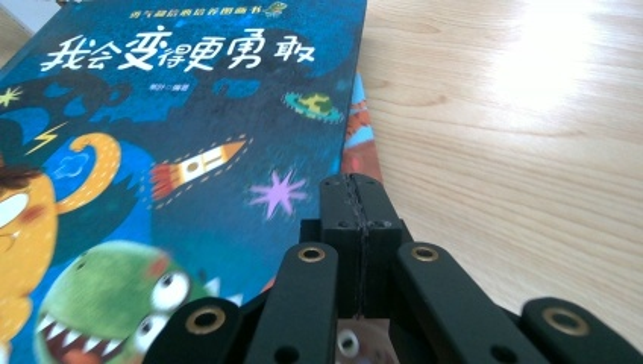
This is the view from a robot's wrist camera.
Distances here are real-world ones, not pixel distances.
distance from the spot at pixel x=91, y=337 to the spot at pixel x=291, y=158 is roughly 3.6 in
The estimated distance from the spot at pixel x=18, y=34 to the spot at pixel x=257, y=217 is 12.8 in.
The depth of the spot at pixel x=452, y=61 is 7.6 in.
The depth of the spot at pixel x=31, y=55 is 7.9 in.
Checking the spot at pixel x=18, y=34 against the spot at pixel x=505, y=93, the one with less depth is the spot at pixel x=505, y=93.
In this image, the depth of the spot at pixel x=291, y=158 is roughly 4.9 in.
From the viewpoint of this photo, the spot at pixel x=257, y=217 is 4.2 in away.
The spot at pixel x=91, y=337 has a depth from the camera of 4.3 in.
